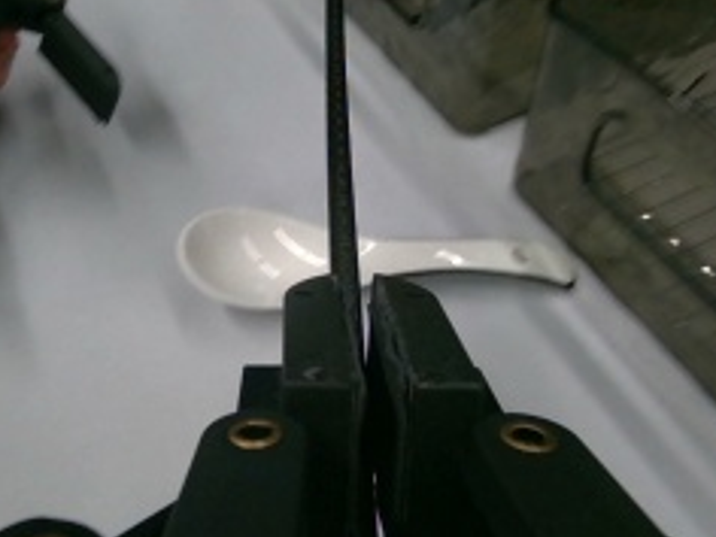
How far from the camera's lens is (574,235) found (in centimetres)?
23.7

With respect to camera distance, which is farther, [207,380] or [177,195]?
[177,195]

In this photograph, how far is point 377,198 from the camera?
26.2 cm

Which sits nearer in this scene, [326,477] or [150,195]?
[326,477]

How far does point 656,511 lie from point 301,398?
155 millimetres

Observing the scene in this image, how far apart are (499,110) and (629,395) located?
0.125m

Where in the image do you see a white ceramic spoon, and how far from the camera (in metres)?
(283, 256), 0.231 metres

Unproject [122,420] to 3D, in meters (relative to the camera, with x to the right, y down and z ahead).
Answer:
(-0.076, 0.049, 0.206)

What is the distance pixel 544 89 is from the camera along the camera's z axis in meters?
0.219

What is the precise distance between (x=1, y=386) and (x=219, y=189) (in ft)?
0.367

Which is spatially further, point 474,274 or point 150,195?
point 150,195

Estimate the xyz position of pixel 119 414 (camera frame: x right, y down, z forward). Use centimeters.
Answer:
(-7.8, 4.8, 20.8)

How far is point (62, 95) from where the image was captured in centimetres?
30.9

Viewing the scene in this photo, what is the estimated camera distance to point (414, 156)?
10.90 inches

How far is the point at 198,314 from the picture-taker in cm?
23.1

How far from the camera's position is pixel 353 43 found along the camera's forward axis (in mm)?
325

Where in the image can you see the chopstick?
[338, 144]

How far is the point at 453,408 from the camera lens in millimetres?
72

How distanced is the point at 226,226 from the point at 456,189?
92 millimetres
